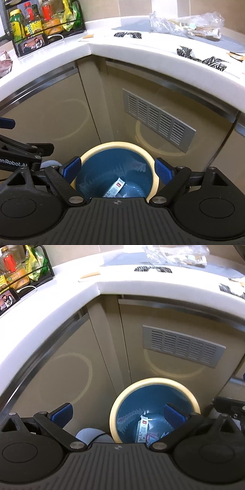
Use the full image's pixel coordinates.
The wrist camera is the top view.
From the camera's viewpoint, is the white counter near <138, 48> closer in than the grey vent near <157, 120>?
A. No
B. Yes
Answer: B. Yes
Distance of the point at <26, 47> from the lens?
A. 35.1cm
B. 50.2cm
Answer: B. 50.2cm
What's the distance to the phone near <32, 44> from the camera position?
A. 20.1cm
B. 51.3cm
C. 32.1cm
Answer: B. 51.3cm
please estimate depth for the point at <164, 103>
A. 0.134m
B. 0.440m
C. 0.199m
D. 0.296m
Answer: D. 0.296m
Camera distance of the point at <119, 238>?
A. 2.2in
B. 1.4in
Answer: B. 1.4in
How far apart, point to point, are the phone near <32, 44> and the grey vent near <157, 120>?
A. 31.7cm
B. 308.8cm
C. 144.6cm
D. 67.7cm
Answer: D. 67.7cm
